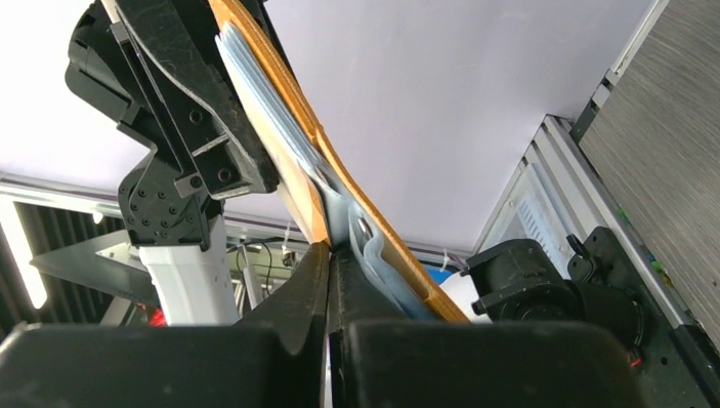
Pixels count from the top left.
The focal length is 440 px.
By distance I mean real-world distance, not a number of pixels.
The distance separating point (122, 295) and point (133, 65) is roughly 0.51 meters.
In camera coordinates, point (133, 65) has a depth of 0.21 meters.
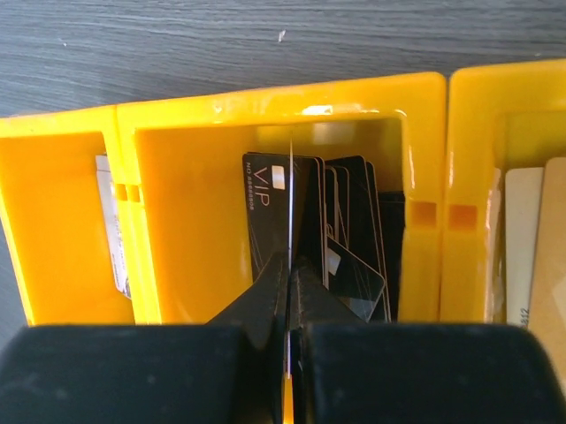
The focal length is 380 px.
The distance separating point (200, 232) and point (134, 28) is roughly 0.15 meters.
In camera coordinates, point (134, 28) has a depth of 0.24 meters.
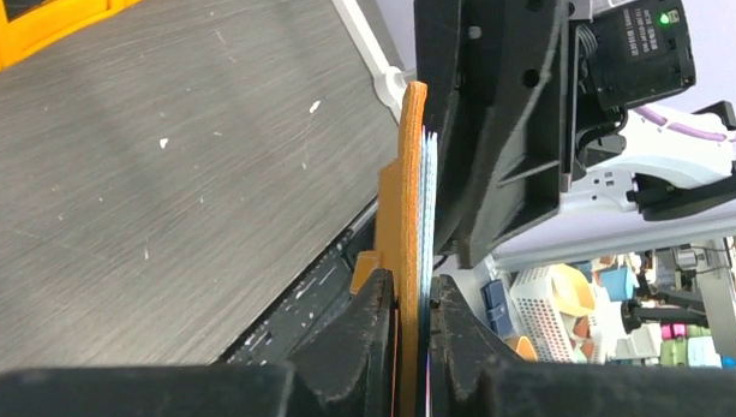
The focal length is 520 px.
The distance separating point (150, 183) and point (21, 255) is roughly 0.12 meters.
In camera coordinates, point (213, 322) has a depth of 0.49 meters.
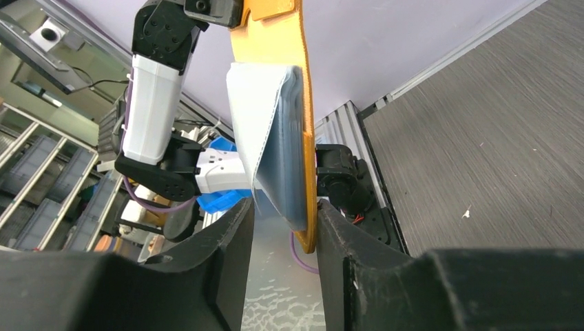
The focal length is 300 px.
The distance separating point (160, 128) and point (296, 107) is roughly 0.33 meters.
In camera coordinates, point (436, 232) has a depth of 0.45 meters.
